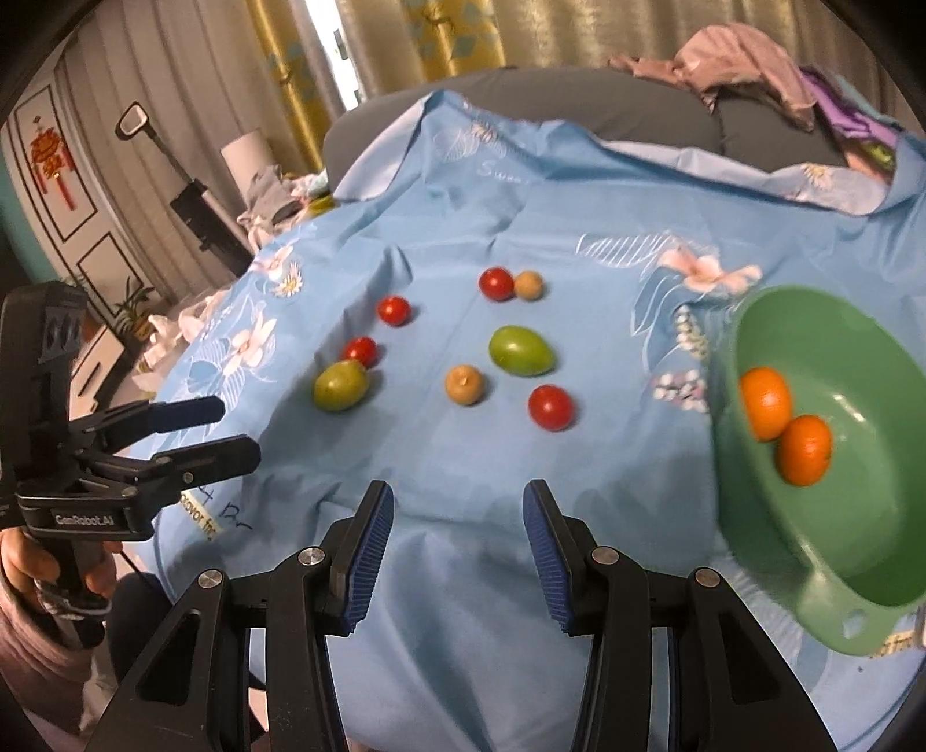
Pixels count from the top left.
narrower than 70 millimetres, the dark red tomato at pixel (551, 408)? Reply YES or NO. YES.
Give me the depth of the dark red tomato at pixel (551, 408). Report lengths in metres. Roughly 0.204 metres.
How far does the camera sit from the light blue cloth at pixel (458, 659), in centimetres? Roughly 13.7 centimetres.
